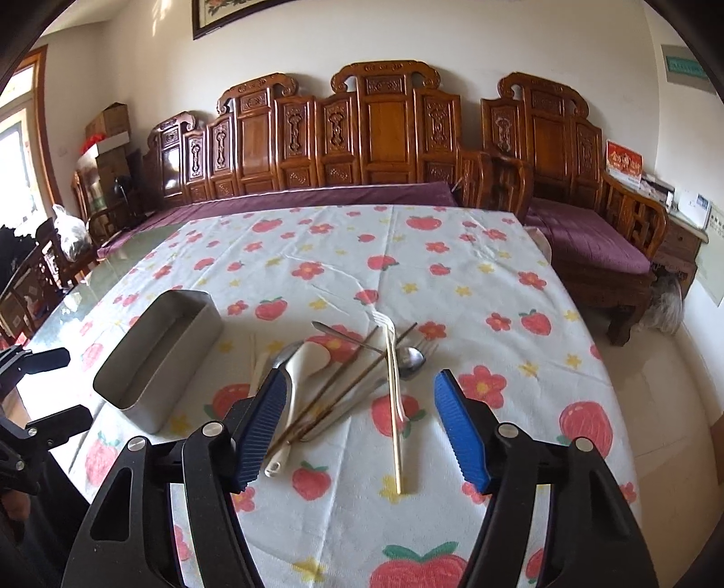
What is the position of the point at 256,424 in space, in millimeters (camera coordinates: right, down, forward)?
(-32, 37, 78)

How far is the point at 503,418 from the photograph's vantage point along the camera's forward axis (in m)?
0.24

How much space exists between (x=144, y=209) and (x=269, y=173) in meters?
1.15

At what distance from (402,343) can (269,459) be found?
0.20 metres

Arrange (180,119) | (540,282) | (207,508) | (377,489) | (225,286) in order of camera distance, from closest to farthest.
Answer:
(207,508) < (377,489) < (540,282) < (225,286) < (180,119)

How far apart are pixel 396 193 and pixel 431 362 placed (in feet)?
3.12

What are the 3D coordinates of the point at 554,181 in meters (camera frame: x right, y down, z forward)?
(0.949, -0.606, 1.020)

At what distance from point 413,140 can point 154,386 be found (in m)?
1.31

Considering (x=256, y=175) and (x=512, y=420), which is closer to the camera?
(x=512, y=420)

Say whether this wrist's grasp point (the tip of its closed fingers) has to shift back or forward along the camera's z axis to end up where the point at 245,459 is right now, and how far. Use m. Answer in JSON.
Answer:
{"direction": "back", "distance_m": 0.066}

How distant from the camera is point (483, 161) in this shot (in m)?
0.65

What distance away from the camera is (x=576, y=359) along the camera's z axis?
0.28m

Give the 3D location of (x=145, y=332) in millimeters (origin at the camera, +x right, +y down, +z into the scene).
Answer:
(-328, 41, 330)

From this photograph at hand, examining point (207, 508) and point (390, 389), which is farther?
point (390, 389)

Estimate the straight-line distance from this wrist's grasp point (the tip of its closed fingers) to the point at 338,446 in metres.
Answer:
0.14

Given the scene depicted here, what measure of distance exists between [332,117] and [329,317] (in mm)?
1207

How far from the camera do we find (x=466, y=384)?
27.7 cm

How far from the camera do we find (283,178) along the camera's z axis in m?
1.32

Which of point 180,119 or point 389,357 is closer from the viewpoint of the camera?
point 389,357

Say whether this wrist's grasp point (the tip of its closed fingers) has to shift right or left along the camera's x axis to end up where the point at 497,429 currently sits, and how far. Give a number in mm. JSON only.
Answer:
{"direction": "right", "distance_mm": 42}

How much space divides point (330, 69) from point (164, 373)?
1481 mm

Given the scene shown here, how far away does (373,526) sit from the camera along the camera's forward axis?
6.84 inches

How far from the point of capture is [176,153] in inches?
52.72

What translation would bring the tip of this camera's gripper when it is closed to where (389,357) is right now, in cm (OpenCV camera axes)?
(3.1, 2.1, 17.2)

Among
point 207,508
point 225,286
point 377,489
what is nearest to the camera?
point 207,508

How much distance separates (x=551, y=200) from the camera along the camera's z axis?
1032 mm

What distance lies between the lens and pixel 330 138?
118.4 cm
